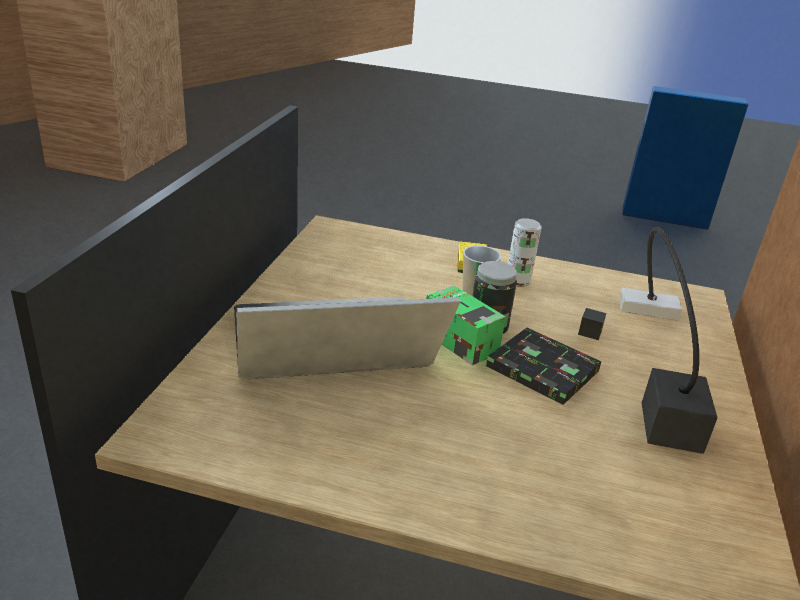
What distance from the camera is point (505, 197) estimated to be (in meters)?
3.620

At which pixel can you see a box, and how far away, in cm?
(471, 327), 123.3 cm

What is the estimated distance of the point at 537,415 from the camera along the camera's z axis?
1157 mm

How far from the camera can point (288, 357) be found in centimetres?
113.9

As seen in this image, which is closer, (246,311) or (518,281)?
(246,311)

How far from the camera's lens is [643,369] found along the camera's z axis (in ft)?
4.237

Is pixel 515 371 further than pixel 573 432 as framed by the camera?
Yes

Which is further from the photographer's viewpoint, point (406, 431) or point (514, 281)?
point (514, 281)

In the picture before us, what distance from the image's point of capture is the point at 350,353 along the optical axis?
3.811ft

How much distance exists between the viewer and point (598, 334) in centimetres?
135.6

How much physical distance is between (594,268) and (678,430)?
1.915 feet

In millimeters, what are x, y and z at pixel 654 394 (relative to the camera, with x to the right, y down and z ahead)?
(389, 145, 1124)

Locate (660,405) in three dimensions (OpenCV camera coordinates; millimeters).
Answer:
(384, 156, 1083)

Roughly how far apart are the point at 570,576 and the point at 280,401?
1.625 feet

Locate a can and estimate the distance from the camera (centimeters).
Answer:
(524, 249), 146.8 centimeters

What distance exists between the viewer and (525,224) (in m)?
1.460

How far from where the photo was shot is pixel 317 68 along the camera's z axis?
18.212 feet

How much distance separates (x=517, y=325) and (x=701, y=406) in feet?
1.273

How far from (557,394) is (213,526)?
87.9 centimetres
